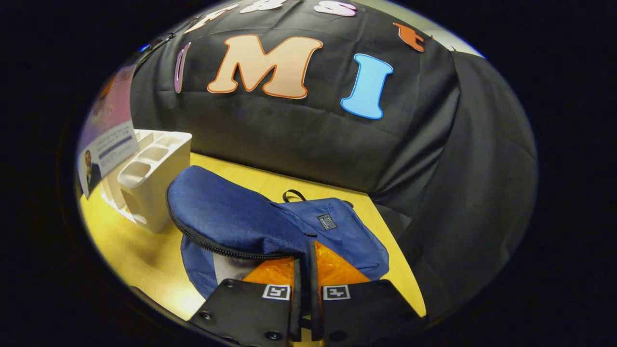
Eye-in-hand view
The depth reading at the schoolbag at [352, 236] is 309mm.
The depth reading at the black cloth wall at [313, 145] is 560mm.
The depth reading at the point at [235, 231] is 98mm.
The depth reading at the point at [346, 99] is 473mm.
